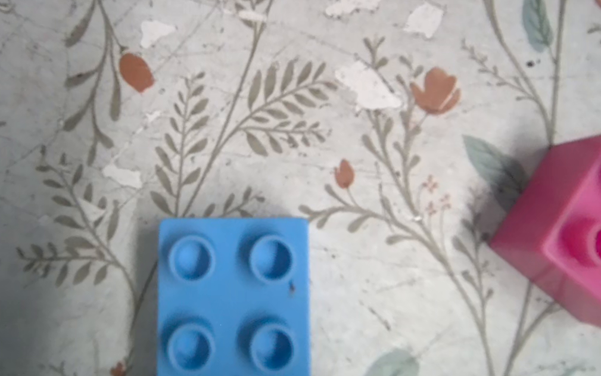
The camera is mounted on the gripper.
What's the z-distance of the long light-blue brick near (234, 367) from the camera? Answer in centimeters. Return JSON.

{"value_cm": 7.9}

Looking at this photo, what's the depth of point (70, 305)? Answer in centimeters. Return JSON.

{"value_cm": 9.4}

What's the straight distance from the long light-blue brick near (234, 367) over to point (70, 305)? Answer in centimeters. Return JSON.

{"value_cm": 4.7}

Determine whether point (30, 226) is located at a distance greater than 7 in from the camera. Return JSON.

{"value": false}

